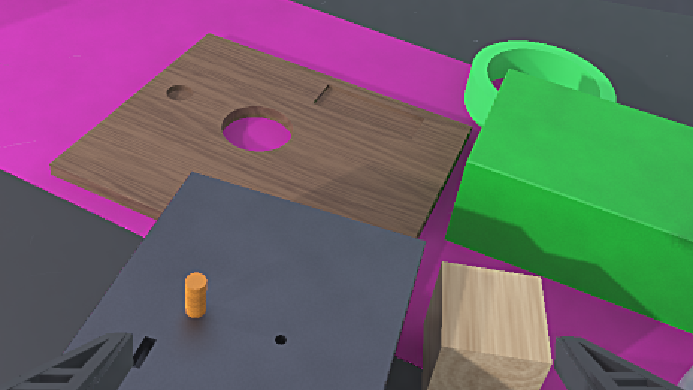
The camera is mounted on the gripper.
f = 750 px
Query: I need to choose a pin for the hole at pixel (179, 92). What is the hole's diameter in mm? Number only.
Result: 16
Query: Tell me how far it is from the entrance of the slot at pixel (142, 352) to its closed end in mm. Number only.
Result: 6
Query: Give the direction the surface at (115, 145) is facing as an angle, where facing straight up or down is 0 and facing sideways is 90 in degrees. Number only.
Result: 0
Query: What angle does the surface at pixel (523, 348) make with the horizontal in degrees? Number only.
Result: 0
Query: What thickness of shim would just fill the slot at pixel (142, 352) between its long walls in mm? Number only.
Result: 5
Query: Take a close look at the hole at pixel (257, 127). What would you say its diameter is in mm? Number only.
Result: 43
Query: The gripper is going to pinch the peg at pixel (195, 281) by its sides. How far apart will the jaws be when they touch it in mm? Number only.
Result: 8
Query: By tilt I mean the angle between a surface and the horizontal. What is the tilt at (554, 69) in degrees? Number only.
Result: 90
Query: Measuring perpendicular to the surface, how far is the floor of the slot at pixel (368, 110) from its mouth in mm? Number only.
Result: 3
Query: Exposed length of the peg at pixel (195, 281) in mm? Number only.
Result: 16
